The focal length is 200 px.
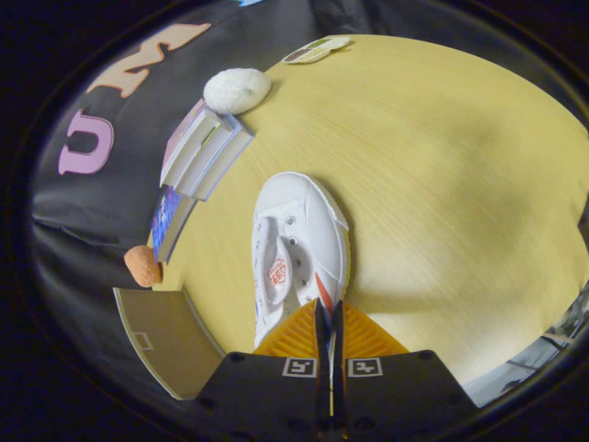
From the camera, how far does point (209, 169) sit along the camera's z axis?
0.32 meters

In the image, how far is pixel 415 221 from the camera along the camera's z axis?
0.484 feet

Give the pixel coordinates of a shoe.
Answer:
[302, 245]

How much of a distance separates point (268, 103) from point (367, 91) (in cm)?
19.9

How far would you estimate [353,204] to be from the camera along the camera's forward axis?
0.19 metres

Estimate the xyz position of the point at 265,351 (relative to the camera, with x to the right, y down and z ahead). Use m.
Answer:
(-0.018, 0.075, 0.081)

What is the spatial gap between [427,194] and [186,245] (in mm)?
437

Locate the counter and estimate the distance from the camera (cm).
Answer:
(456, 184), 12.9 cm

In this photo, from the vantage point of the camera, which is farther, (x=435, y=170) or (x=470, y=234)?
(x=435, y=170)

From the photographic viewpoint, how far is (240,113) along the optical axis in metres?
0.37

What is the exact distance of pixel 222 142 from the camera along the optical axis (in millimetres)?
305

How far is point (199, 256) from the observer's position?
0.35m

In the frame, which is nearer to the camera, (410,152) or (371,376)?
(371,376)

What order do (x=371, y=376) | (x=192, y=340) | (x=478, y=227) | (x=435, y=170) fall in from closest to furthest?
(x=371, y=376)
(x=478, y=227)
(x=435, y=170)
(x=192, y=340)

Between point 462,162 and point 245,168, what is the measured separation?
11.27 inches

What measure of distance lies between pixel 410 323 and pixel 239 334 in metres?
0.24

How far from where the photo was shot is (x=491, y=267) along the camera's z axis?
9.8 cm

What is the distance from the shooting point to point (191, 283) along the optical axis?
358mm

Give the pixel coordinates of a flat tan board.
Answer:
(167, 337)

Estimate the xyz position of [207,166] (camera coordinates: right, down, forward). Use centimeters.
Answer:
(-15.9, -11.1, 32.4)
